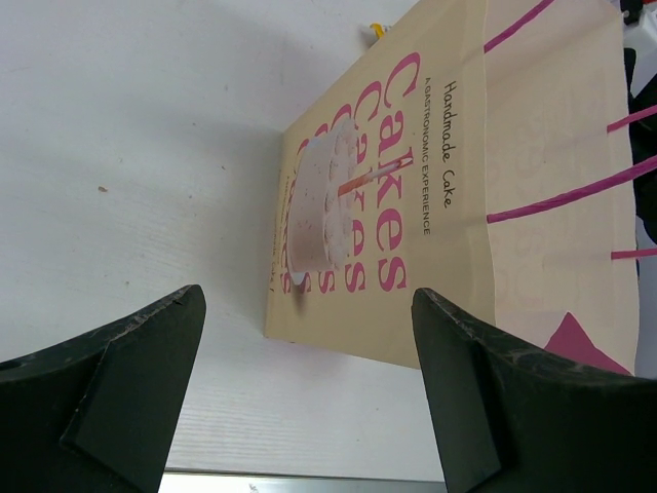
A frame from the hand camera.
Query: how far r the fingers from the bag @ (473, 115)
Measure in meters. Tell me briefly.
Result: About 0.107 m straight-line.
